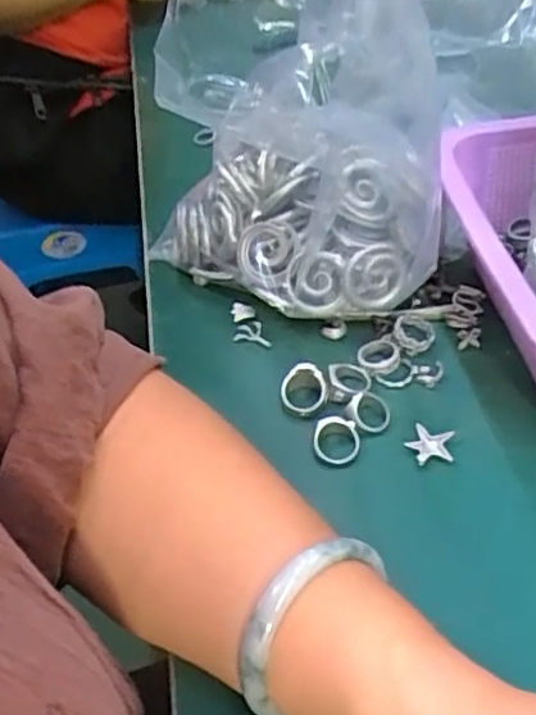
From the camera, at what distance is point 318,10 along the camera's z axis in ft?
1.158

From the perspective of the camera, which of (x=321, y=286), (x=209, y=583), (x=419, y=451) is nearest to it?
(x=209, y=583)

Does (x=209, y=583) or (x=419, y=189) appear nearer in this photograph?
(x=209, y=583)

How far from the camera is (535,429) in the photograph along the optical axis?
14.59 inches

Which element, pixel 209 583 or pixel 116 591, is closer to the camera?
pixel 209 583

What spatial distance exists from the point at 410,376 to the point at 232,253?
0.127 m

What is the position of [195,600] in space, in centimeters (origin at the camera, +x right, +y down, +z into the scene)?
(-2.5, 8.5, 25.8)

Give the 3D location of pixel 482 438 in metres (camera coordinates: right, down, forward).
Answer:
(0.109, 0.041, 0.367)

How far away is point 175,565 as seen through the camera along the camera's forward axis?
26.2 cm

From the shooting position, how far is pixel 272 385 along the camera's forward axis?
1.341 ft

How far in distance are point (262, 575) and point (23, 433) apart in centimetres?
9.5

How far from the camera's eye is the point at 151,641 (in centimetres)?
28.7

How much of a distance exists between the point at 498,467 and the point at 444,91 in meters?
0.246

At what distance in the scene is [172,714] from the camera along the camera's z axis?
281mm

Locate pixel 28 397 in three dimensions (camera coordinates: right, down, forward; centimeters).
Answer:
(-8.2, 1.4, 26.1)

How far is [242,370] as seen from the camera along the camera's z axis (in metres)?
0.424

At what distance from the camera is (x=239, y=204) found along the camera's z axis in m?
0.437

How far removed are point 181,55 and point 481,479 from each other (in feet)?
0.799

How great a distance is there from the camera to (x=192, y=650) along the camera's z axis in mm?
271

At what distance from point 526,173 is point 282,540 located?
0.289 m

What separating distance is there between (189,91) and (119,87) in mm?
535

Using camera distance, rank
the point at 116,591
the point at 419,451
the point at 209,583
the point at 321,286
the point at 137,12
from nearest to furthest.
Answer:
1. the point at 209,583
2. the point at 116,591
3. the point at 419,451
4. the point at 321,286
5. the point at 137,12
